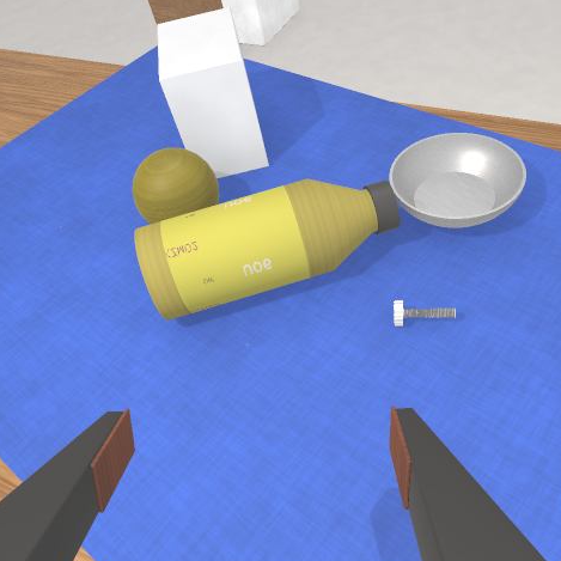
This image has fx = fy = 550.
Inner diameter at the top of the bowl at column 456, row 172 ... 8.0 cm
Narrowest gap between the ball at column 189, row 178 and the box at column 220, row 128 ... 1.5 cm
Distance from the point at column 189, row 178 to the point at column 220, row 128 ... 6.3 cm
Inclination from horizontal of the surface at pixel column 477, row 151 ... 57°
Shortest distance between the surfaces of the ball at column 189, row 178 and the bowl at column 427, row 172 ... 11.4 cm
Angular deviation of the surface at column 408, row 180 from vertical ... 45°
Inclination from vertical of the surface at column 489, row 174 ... 50°
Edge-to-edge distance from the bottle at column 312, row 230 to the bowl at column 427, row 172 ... 0.6 cm
